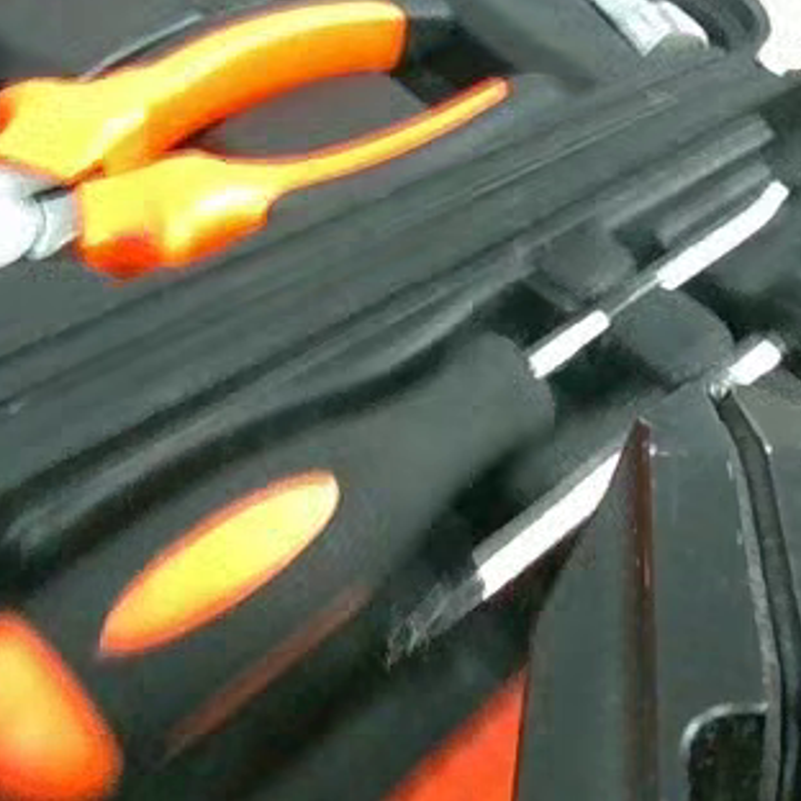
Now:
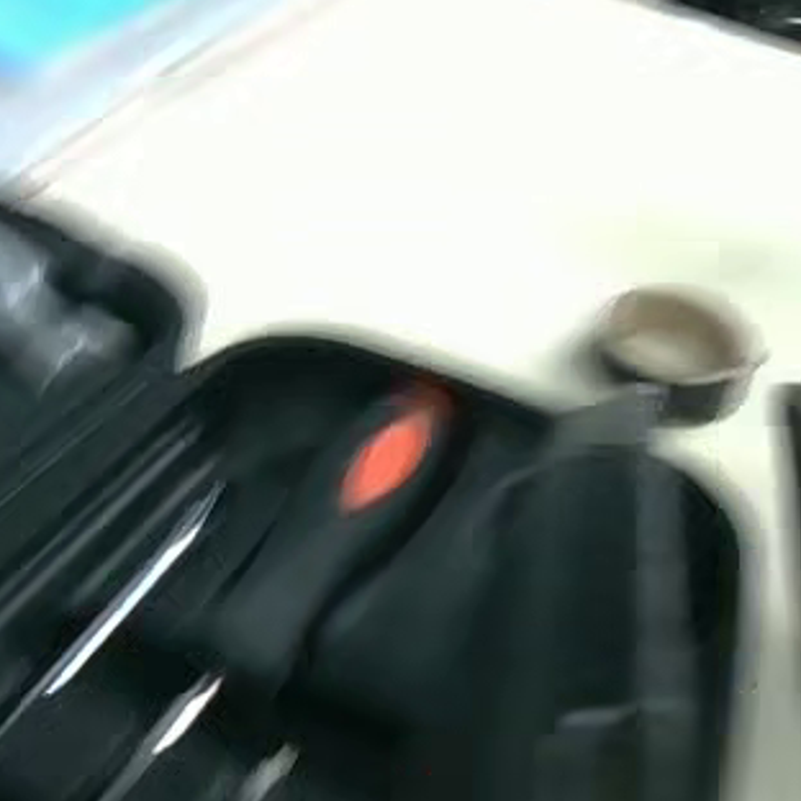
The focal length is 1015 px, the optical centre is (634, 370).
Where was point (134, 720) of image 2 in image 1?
[728, 336]
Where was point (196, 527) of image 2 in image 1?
[777, 205]
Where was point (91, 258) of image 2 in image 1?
out of view
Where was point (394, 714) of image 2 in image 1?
out of view
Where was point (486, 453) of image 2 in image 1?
out of view
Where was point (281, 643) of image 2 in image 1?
out of view
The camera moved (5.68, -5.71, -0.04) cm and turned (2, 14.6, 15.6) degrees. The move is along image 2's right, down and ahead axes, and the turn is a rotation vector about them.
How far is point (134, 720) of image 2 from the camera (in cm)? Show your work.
In image 1: (728, 336)
Lens distortion: small
Corrected for the turn = (728, 336) rotated by (-2, -14.6, -15.6) degrees = (463, 382)
Shift in y = 382 - 720 = -338 px
Pixels from centre = 382 - 370 = 12 px
Depth = (focal length * move down - pixels from centre * move ahead) / shift = (1015 * (-5.71) - 12 * (-0.04)) / (-338) = (-5795.65 - (-0.48)) / (-338) = -5795.17 / (-338) = 17.1 cm
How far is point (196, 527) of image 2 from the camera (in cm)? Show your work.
In image 1: (777, 205)
Lens distortion: small
Corrected for the turn = (777, 205) rotated by (-2, -14.6, -15.6) degrees = (475, 244)
Shift in y = 244 - 527 = -283 px
Pixels from centre = 244 - 370 = -126 px
Depth = (focal length * move down - pixels from centre * move ahead) / shift = (1015 * (-5.71) - (-126) * (-0.04)) / (-283) = (-5795.65 - 5.04) / (-283) = -5800.69 / (-283) = 20.5 cm
